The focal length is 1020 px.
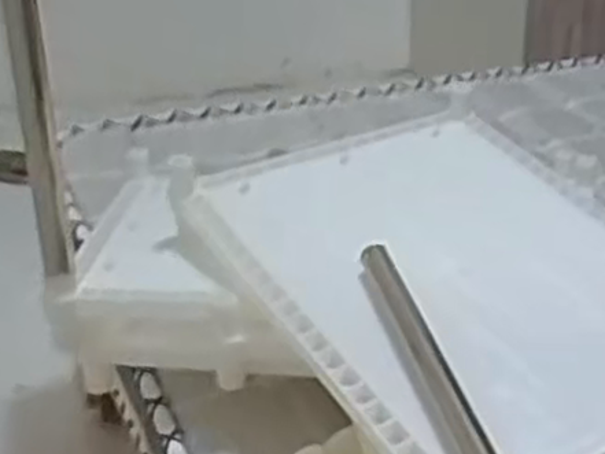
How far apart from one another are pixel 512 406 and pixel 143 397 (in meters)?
0.36

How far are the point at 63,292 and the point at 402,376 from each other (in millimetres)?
274

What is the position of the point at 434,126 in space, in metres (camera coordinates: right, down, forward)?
(0.122, -0.093, 0.942)

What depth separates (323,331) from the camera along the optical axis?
71.9 centimetres

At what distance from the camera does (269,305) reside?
75.1cm

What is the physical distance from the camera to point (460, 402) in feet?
2.06

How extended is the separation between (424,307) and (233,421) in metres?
0.23

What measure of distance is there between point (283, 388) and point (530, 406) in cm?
27.3

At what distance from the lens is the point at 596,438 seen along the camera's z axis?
627mm

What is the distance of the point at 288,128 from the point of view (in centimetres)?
141.3

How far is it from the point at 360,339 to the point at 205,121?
0.75 metres

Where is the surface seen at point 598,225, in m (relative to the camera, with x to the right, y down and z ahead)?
(0.242, -0.003, 0.811)

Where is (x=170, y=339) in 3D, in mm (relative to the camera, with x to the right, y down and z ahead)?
(-96, 85, 794)

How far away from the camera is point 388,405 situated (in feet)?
2.14

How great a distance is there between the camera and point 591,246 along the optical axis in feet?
2.60

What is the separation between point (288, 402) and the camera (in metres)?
0.86

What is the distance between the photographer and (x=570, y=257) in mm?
784
